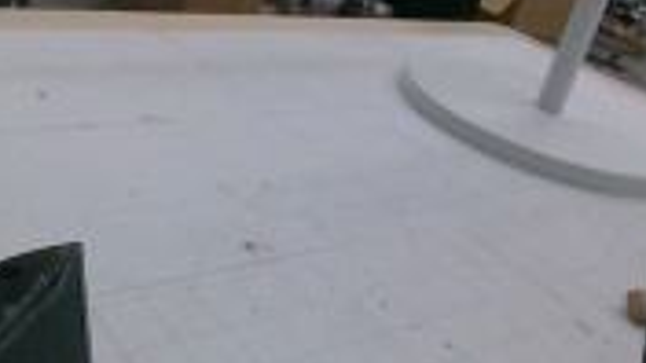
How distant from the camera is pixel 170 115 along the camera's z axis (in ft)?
1.393

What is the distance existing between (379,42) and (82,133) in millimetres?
326

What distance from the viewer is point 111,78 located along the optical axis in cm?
44.8

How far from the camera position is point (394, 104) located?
52.9 centimetres

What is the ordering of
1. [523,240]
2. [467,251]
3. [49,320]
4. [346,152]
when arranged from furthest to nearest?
[346,152], [523,240], [467,251], [49,320]

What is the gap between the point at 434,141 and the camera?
0.489 m

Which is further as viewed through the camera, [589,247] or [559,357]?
[589,247]

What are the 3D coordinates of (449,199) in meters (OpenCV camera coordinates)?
(0.066, 0.010, 0.420)

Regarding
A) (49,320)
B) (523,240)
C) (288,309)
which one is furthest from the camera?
(523,240)

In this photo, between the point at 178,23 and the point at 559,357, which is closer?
the point at 559,357

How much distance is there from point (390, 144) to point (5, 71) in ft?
0.703

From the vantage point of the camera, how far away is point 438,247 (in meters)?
0.370

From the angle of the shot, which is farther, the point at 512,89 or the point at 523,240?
the point at 512,89

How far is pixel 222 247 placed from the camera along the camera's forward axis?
0.323 metres

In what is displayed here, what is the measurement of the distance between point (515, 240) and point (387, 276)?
0.303 ft

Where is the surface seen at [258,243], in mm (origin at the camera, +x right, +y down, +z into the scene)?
(-27, 26, 332)

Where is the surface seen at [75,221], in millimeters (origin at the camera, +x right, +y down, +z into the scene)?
(-98, 16, 312)

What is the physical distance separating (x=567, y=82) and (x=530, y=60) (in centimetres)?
16.2

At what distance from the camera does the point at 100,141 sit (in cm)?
37.9

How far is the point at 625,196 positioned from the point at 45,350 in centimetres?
45.9

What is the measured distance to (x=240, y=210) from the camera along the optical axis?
353 millimetres

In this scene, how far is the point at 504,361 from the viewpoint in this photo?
30.2 centimetres

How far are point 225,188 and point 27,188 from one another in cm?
8.8
